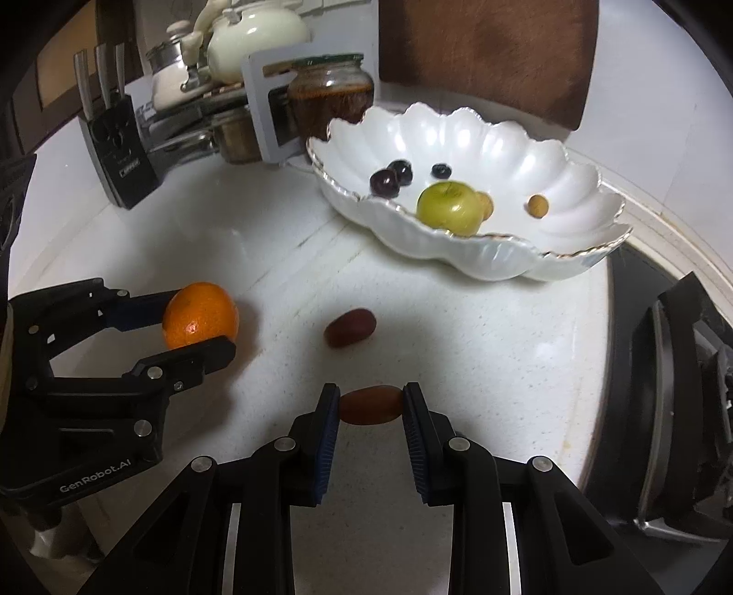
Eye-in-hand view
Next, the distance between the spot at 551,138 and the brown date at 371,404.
Around 371 mm.
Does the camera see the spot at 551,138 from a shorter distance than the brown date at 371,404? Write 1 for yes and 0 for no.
0
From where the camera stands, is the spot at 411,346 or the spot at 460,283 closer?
Going with the spot at 411,346.
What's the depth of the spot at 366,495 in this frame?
Around 118 mm.
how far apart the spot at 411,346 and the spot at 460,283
About 64 mm, straight-line.
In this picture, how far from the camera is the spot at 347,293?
193 mm, roughly.
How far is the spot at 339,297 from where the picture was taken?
Around 192 mm.
